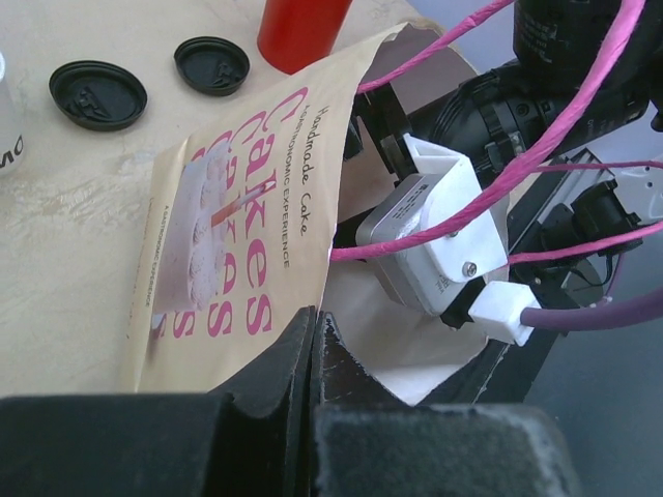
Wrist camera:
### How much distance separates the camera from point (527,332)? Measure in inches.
5.8

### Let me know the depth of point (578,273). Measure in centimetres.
58.8

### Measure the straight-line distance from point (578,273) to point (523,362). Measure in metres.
0.185

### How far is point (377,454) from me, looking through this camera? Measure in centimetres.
3.0

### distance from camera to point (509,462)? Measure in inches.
1.2

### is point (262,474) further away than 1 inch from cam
yep

